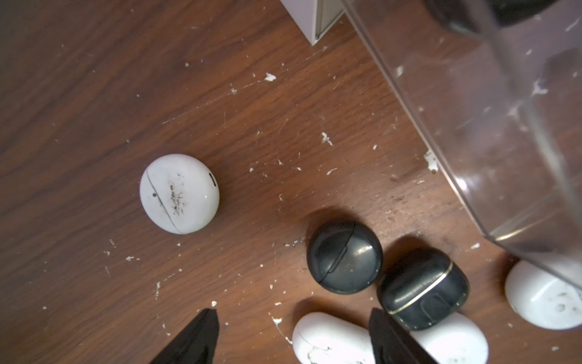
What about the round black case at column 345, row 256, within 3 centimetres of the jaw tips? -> no
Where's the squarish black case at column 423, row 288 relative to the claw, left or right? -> right
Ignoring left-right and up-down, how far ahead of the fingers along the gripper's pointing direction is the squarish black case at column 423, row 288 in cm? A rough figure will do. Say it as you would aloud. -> three centimetres
